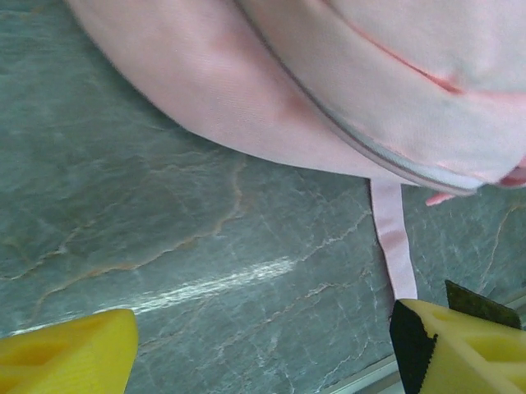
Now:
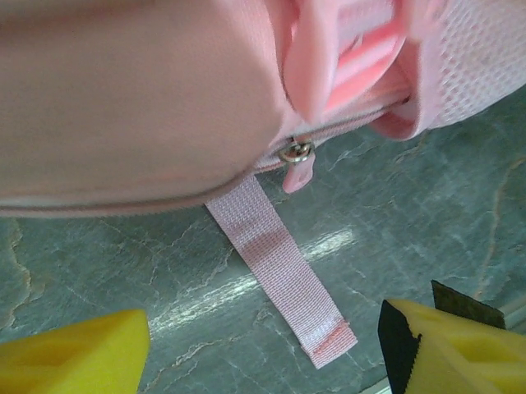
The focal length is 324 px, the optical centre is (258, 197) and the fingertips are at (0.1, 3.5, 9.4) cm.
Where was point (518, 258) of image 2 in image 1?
[502, 273]
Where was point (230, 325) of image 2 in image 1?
[346, 274]
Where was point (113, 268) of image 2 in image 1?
[292, 209]
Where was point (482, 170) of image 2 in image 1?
[496, 207]
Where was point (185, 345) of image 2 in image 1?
[316, 282]
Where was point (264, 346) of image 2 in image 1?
[361, 296]
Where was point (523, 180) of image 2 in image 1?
[514, 220]
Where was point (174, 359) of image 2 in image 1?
[307, 291]
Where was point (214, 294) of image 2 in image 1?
[343, 247]
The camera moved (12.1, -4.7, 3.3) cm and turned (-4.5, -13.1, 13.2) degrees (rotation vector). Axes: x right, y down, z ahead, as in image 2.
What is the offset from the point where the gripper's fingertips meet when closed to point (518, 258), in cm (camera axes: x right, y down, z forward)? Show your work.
In image 1: (502, 273)
Lens distortion: small
Without the rotation = (502, 273) rotated by (4.5, 13.1, -13.2) degrees = (653, 181)
Disparity in x = 653 − 518 = 135 px
Pixels from centre = 653 − 258 = 395 px
Depth = (focal length × move right − pixels from centre × move ahead) / disparity = (324 × 12.1 − 395 × 3.3) / 135 = (3920.4 − 1303.5) / 135 = 2616.9 / 135 = 19.4 cm
Right of the camera = (x − centre x) × depth / focal length = (518 − 258) × 19.4 / 324 = 15.6 cm
Down from the camera = (y − centre y) × depth / focal length = (258 − 197) × 19.4 / 324 = 3.7 cm
From the fingertips = (right, down, depth) − fingertips = (15.6, 3.7, 19.4) − (0.1, 3.5, 9.4) = (15.5, 0.2, 10.0) cm
If I closed now, would that point be between the fingertips? no
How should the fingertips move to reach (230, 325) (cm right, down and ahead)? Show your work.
In image 1: (346, 274)
Lens distortion: small
Without the rotation = (346, 274) rotated by (4.5, 13.1, -13.2) degrees = (444, 221)
Disparity in x = 444 − 230 = 214 px
Pixels from centre = 444 − 258 = 186 px
Depth = (focal length × move right − pixels from centre × move ahead) / disparity = (324 × 12.1 − 186 × 3.3) / 214 = (3920.4 − 613.8) / 214 = 3306.6 / 214 = 15.5 cm
Right of the camera = (x − centre x) × depth / focal length = (230 − 258) × 15.5 / 324 = -1.3 cm
Down from the camera = (y − centre y) × depth / focal length = (325 − 197) × 15.5 / 324 = 6.1 cm
From the fingertips = (right, down, depth) − fingertips = (-1.3, 6.1, 15.5) − (0.1, 3.5, 9.4) = (-1.4, 2.6, 6.1) cm
If I closed now, would that point be between the fingertips? no
